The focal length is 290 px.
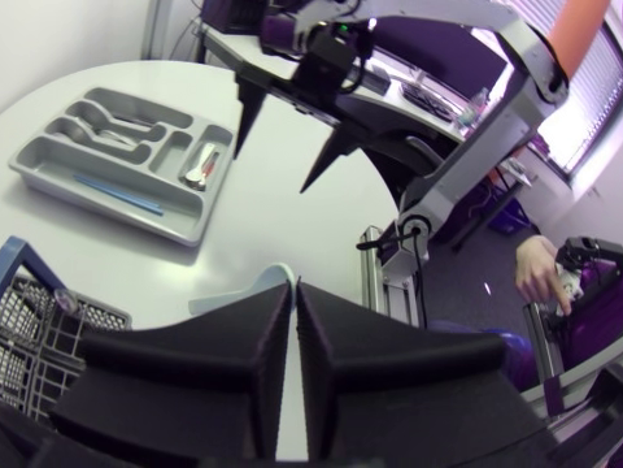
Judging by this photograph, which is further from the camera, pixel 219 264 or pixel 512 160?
pixel 512 160

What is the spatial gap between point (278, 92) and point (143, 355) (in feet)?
0.953

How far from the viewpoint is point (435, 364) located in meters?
0.040

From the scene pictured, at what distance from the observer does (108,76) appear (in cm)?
56.5

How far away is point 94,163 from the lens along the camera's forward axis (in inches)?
14.31

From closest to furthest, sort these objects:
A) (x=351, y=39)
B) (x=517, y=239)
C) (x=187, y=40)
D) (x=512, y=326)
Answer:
(x=351, y=39) → (x=187, y=40) → (x=512, y=326) → (x=517, y=239)

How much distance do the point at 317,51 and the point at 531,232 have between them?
3.638m

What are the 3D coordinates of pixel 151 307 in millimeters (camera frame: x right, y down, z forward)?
(-198, 95, 321)

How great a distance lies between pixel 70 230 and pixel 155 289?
16.3cm

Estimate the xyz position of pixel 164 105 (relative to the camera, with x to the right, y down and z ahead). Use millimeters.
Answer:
(-291, -251, 491)

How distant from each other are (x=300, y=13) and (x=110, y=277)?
402 mm

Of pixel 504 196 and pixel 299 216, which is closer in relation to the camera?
pixel 299 216

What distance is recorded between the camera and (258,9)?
1.015 m

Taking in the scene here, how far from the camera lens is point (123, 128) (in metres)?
0.450

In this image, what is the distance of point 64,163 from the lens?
1.172 ft

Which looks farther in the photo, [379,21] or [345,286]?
[379,21]

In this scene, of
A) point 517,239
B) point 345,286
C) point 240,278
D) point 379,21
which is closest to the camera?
point 240,278

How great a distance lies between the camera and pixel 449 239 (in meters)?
1.893

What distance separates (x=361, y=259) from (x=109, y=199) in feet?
1.415

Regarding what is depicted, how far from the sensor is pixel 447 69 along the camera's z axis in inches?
56.60

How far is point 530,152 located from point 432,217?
2850 millimetres

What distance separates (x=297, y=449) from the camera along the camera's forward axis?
284mm

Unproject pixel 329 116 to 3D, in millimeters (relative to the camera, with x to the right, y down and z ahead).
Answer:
(19, -122, 289)
